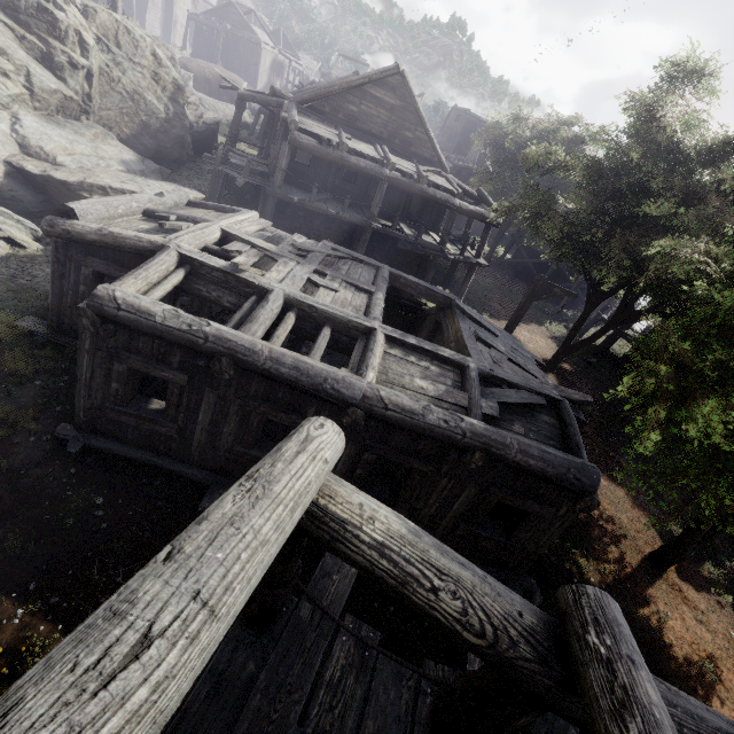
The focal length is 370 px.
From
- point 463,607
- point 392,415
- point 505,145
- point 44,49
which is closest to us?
point 463,607

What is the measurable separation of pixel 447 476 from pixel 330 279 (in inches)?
216

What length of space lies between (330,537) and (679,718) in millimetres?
2549

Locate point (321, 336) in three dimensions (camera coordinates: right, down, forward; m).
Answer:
(-0.90, -0.60, 7.30)

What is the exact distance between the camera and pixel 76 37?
14.2 m

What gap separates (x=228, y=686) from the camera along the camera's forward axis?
11.3 ft

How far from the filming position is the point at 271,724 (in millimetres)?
3273

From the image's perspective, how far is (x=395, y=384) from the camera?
273 inches

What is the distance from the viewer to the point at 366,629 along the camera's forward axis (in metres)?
4.32

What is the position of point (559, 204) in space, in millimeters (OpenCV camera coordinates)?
(13413, -11331, 25625)

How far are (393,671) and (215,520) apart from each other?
145 inches

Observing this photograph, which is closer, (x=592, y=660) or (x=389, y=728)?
(x=592, y=660)

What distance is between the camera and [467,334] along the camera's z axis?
9523mm

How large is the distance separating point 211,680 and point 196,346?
4.17 metres

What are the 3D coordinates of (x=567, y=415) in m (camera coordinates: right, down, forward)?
(4.23, 1.03, 7.76)

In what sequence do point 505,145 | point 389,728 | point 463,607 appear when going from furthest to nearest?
point 505,145
point 389,728
point 463,607

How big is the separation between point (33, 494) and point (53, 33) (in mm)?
17553

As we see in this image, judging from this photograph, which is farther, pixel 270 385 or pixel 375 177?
pixel 375 177

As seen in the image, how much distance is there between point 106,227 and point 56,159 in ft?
25.8

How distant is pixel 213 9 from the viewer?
48719mm

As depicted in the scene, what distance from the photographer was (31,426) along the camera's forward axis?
6758 millimetres

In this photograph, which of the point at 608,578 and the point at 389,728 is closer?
the point at 389,728

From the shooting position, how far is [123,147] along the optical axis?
667 inches
